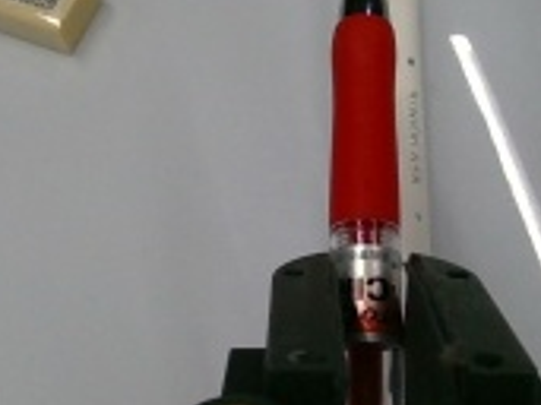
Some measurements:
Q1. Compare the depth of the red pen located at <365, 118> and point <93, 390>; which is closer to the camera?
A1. The red pen located at <365, 118> is nearer the lens.

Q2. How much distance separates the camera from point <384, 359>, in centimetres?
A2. Roughly 8.8 centimetres.

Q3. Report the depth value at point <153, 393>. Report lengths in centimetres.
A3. It's 17.1 centimetres away.

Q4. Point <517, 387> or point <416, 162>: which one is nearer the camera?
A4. The closer one is point <517, 387>.

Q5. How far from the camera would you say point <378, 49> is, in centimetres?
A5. 10.0 centimetres or so.

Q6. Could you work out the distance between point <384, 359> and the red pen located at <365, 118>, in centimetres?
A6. 3.3 centimetres or so.

